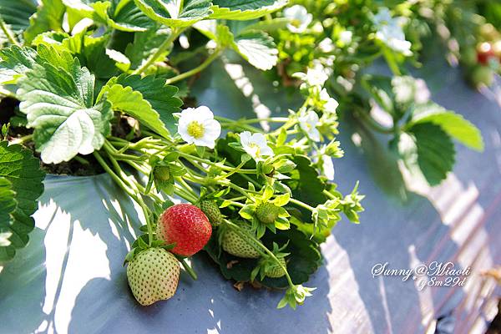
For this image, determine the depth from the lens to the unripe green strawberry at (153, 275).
Approximately 54.5 cm.

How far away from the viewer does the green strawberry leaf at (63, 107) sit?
The depth is 52.9 cm.

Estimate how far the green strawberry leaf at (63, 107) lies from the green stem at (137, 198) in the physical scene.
Straight line: 8.9 cm.

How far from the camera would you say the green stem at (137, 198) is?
It's 58.8 cm away.

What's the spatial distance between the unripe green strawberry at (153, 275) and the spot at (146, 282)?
Around 0.6 cm, point to point.

